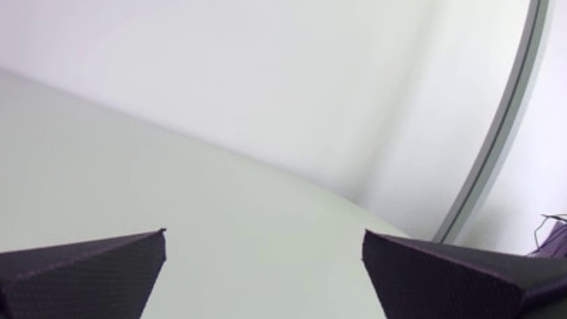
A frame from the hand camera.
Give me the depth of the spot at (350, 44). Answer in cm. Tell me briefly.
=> The camera sees the spot at (350, 44) at a depth of 74.2 centimetres.
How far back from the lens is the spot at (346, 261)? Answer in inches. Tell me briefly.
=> Relative to the camera, the spot at (346, 261) sits at a depth of 19.8 inches.
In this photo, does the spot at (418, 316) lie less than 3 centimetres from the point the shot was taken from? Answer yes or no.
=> No.
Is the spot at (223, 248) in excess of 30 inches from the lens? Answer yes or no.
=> No.
